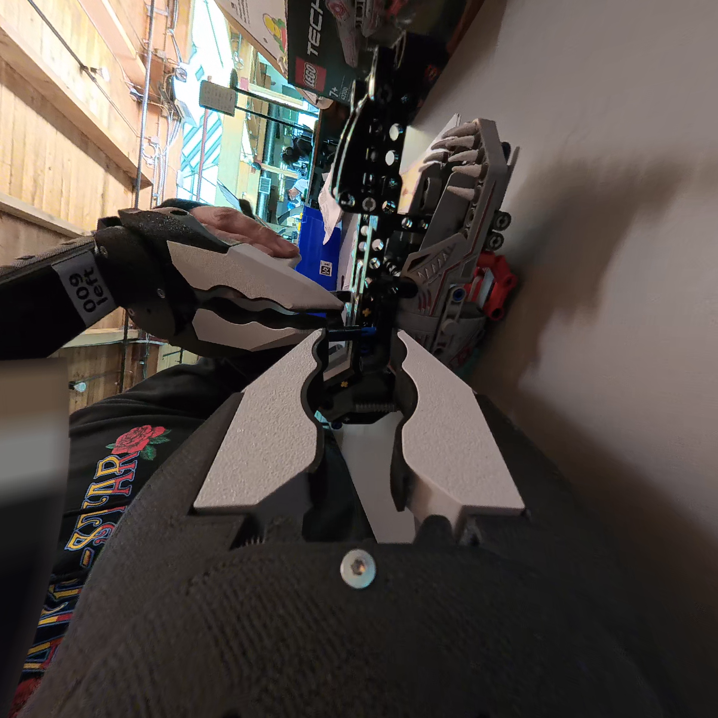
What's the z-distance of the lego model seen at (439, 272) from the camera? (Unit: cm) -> 13.1
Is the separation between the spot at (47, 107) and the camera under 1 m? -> No.
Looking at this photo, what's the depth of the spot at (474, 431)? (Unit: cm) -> 8.0
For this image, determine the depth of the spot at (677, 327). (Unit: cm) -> 8.6
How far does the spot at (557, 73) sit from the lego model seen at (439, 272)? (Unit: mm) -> 115
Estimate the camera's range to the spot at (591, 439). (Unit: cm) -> 10.4
